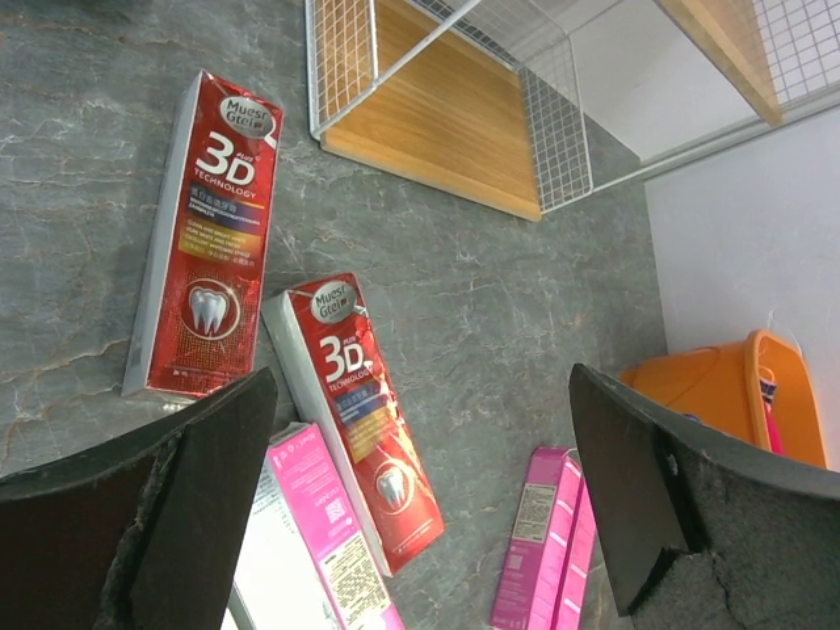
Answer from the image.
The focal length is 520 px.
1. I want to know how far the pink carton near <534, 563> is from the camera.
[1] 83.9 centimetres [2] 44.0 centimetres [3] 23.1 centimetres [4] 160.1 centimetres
[2]
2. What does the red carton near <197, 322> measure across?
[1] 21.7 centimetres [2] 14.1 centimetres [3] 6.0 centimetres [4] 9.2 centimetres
[3]
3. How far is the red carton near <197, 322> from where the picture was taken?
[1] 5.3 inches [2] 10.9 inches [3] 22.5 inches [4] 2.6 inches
[2]
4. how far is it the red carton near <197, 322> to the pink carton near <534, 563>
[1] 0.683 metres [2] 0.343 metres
[2]
